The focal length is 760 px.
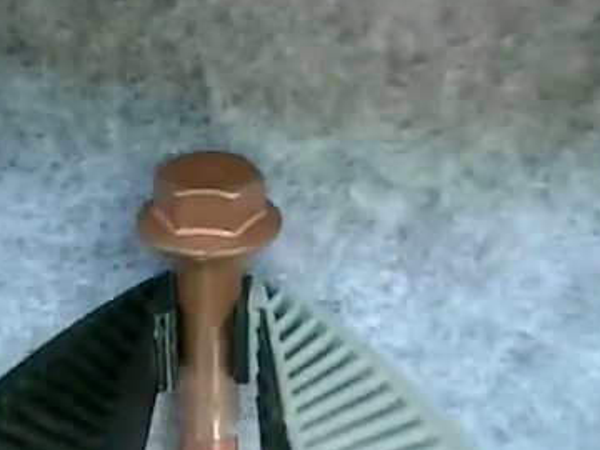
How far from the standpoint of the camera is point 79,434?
0.092 m

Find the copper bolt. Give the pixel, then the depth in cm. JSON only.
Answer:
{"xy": [207, 355], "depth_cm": 12.3}

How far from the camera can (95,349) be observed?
0.107 m

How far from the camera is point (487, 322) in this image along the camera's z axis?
0.473 feet

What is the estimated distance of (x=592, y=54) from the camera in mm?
124

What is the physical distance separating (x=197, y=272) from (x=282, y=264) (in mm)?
24

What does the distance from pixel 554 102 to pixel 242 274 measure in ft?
0.188

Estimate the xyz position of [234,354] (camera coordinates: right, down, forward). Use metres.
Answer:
(-0.011, 0.021, 0.123)

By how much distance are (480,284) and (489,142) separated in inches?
1.05

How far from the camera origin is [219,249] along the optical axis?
0.108 meters

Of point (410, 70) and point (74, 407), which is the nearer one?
point (74, 407)

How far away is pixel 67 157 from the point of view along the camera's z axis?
0.123 meters

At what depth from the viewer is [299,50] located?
11.9cm

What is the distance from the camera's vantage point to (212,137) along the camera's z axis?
0.408 feet

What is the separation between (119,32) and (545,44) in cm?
6.7

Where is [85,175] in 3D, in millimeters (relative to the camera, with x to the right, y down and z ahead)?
(-36, -8, 125)

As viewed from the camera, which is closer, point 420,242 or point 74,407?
point 74,407
